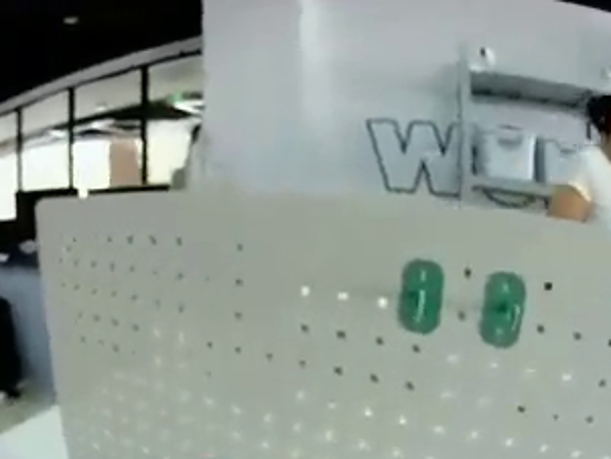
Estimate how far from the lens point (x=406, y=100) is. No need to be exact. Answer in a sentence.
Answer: Seen from the camera, point (x=406, y=100) lies at a depth of 2.7 metres.
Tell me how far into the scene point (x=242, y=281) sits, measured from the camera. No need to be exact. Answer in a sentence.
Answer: The camera depth at point (x=242, y=281) is 0.3 metres.
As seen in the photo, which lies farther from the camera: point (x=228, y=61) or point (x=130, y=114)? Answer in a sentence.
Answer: Measured from the camera, the farther of point (x=228, y=61) and point (x=130, y=114) is point (x=130, y=114).
